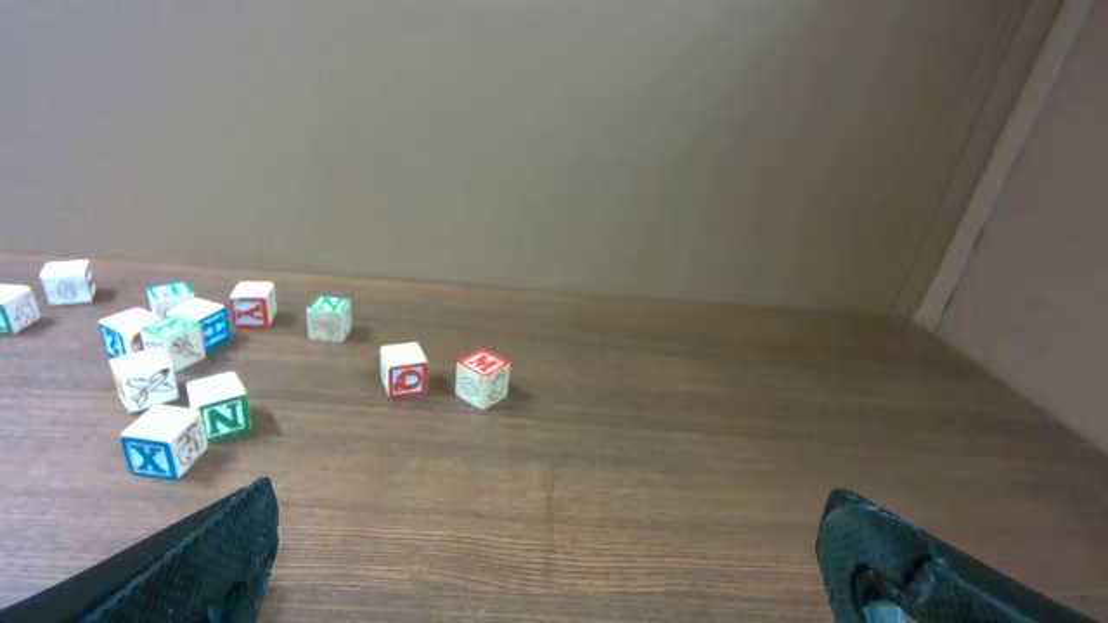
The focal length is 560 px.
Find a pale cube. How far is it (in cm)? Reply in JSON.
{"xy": [163, 438], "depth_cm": 31.7}
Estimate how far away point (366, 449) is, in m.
0.373
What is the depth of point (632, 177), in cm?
59.4
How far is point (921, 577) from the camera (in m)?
0.070
